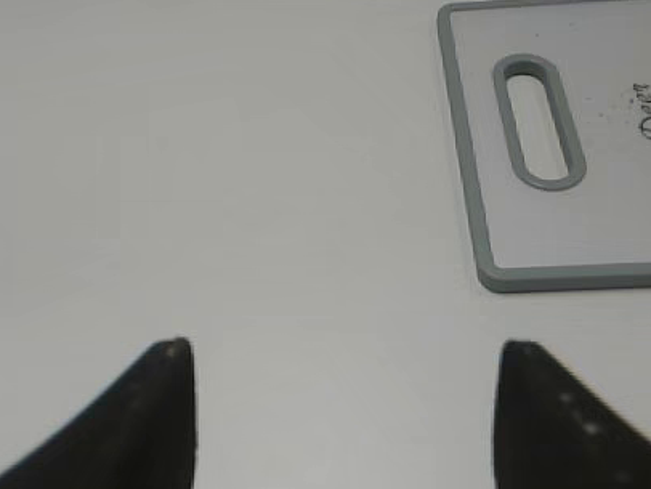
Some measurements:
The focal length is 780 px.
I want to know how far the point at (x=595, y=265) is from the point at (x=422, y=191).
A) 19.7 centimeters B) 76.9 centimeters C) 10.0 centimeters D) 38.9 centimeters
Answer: C)
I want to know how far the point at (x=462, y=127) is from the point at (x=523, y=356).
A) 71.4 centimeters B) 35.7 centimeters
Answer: B)
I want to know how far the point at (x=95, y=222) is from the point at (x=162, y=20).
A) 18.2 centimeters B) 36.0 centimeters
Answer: A)
